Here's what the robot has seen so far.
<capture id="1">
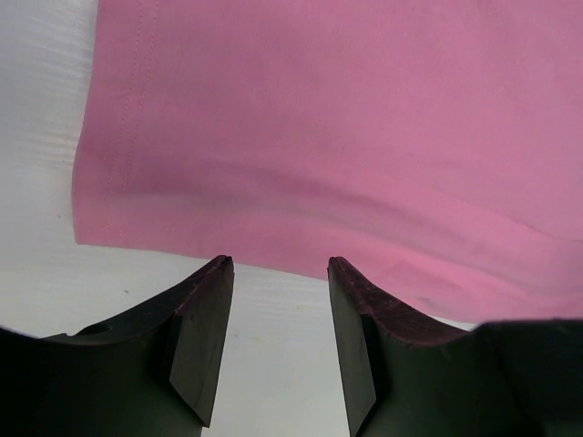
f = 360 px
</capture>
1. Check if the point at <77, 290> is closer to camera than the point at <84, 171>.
no
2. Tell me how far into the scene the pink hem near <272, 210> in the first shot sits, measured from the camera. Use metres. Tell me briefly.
That's 0.217 metres.
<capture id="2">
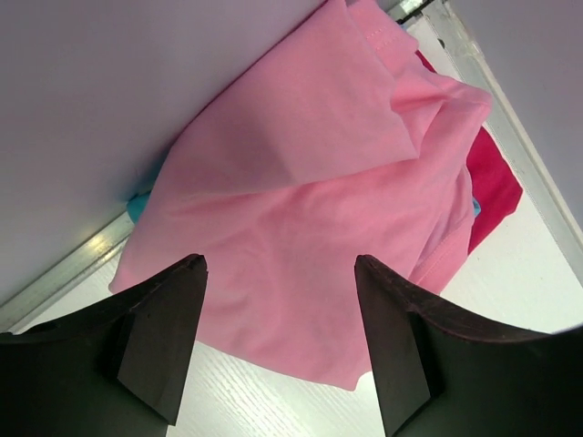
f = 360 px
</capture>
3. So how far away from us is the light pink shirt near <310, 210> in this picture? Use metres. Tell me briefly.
About 0.235 metres from the camera.
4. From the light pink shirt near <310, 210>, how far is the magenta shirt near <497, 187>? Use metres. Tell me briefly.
My estimate is 0.198 metres.
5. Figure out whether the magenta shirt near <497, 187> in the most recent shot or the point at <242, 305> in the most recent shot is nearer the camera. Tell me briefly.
That's the point at <242, 305> in the most recent shot.
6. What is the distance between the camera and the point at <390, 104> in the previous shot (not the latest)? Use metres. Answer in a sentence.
The point at <390, 104> in the previous shot (not the latest) sits about 0.206 metres away.
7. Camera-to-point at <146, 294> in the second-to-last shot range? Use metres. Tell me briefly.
Depth: 0.222 metres.
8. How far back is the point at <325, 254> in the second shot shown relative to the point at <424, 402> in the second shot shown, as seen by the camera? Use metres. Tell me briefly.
Depth difference is 0.171 metres.
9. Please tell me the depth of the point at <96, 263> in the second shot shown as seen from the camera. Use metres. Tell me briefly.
Maybe 0.290 metres.
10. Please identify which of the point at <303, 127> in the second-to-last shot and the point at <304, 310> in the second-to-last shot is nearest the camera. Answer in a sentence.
The nearer one is the point at <303, 127> in the second-to-last shot.
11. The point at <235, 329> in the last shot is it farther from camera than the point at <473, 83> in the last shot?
no
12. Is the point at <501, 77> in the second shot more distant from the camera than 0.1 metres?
yes
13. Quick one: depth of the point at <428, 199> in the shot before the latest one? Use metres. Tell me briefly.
Around 0.243 metres.
